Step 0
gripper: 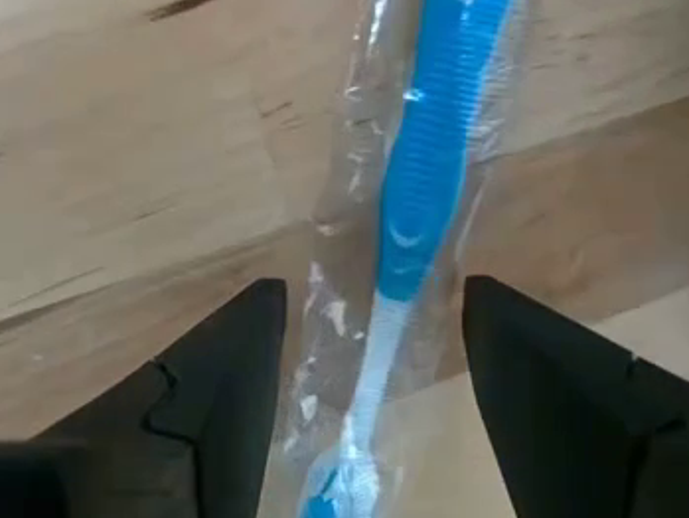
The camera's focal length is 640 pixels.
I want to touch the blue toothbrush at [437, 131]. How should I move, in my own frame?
Right by 7 millimetres; up by 30 millimetres; back by 1 millimetre
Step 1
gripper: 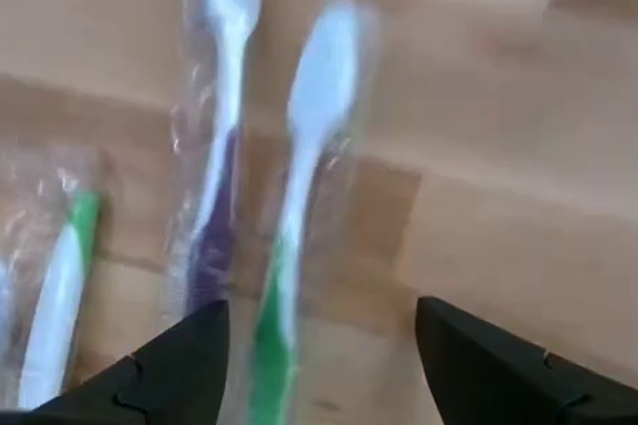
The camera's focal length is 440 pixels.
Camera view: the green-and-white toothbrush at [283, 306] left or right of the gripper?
Left
